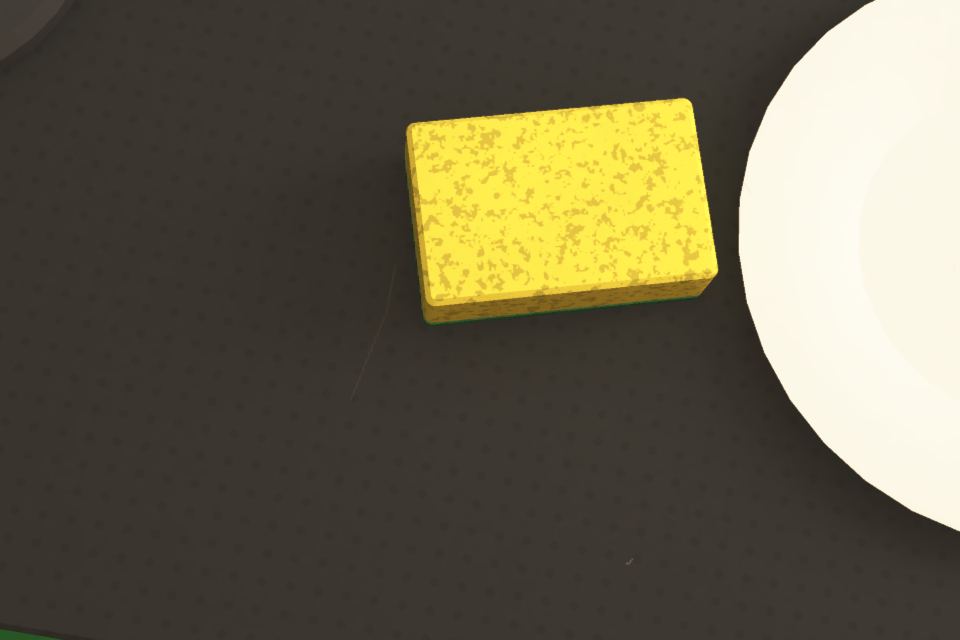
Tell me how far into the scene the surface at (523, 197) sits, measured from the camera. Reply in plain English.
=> That's 61.8 cm.
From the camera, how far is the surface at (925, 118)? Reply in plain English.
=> It's roughly 67.2 cm from the lens.
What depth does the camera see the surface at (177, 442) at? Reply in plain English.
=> Looks like 62.5 cm.
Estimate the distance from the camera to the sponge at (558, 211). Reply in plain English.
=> That's 61.7 cm.
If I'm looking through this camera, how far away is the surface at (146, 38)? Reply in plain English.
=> Somewhere near 66.1 cm.
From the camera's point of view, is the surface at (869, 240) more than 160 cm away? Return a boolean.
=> false
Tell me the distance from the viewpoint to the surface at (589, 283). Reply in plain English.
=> 61.2 cm or so.
